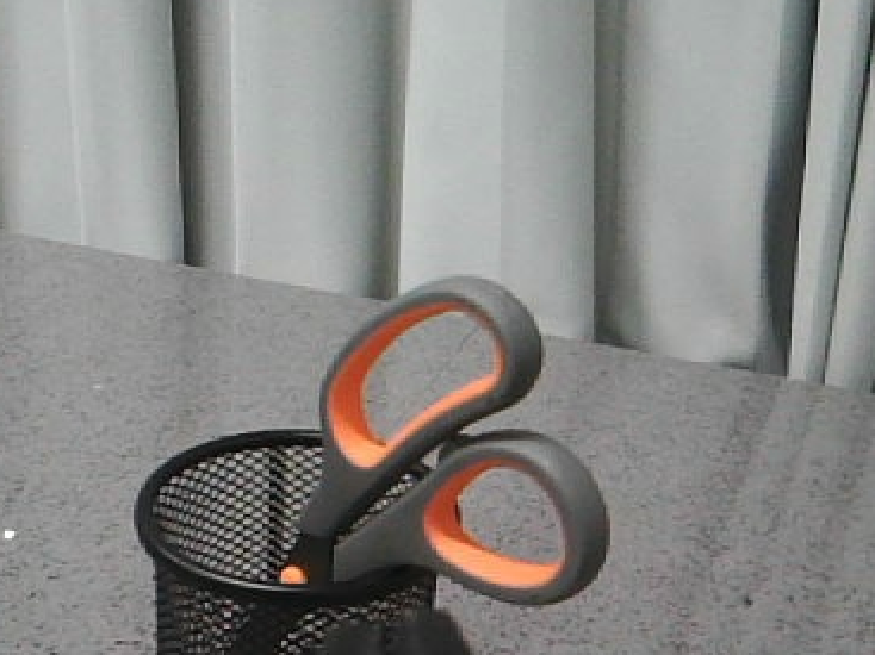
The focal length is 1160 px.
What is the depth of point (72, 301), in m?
0.715
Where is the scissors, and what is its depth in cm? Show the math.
Position in the image: (420, 532)
Edge pixels: (443, 575), (468, 276)
Span in the image = sqrt((468 - 443)**2 + (575 - 276)**2) = 300 px
Real span ~ 6.8 cm
Distance from the camera = focal length * real span / span in the image = 1160 * 6.8 / 300 = 26.3 cm
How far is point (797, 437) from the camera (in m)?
0.605
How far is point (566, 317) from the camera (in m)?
0.740
